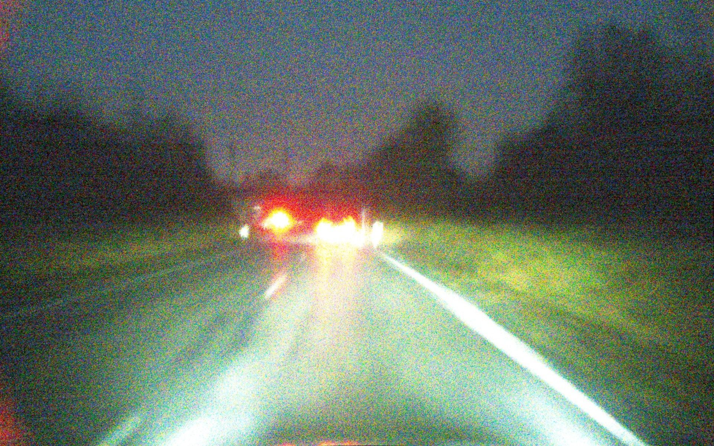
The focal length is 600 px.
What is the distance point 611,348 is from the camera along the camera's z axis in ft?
25.6

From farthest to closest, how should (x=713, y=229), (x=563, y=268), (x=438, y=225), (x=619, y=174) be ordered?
(x=438, y=225) → (x=619, y=174) → (x=563, y=268) → (x=713, y=229)

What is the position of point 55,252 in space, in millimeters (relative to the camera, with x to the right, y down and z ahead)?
(-9882, 1019, 19331)

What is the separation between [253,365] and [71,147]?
973 inches

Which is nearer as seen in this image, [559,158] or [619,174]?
[619,174]

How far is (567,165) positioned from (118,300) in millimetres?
19151

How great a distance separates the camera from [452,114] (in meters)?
47.0

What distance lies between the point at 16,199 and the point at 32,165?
324cm

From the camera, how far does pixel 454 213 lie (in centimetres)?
4013

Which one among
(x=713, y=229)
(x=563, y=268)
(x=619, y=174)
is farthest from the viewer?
(x=619, y=174)

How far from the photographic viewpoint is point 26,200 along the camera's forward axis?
2154 centimetres

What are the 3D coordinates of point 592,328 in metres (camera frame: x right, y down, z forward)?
(3.72, 1.69, 9.71)

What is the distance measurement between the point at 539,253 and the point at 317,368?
15.8 meters

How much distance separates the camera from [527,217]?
25200mm

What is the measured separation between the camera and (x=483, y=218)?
3347 centimetres

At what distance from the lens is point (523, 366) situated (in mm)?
6533

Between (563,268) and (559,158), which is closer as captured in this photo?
(563,268)

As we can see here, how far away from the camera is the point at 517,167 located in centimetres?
2971

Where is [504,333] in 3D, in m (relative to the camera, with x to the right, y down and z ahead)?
(1.96, 1.51, 8.32)

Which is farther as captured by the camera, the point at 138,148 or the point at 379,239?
the point at 379,239

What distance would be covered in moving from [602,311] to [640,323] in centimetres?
200

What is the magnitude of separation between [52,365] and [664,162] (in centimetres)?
1528

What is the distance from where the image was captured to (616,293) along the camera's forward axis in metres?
12.8
